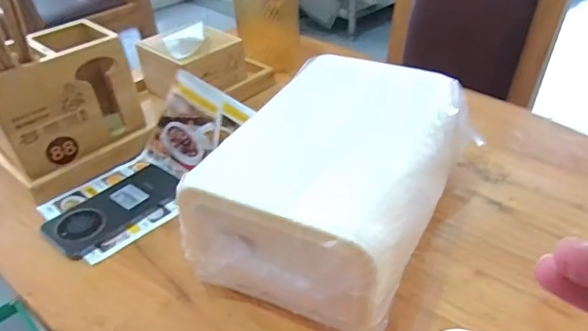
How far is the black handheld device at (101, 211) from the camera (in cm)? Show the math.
Opposite edges: (56, 246), (178, 178)
True size: about 17.0 cm
Size in the image = sqrt((178 - 56)^2 + (246 - 178)^2) = 140 px
Focal length: about 460 px
Depth = focal length * true size / size in the image = 460 * 17.0 / 140 = 55.9 cm
